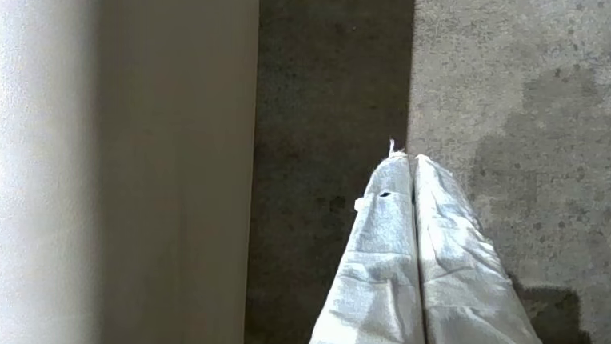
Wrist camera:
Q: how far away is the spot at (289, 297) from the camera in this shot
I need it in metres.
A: 0.572
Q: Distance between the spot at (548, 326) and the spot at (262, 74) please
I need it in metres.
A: 0.413
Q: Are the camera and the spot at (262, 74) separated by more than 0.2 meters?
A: Yep
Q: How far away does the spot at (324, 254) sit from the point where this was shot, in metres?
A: 0.565
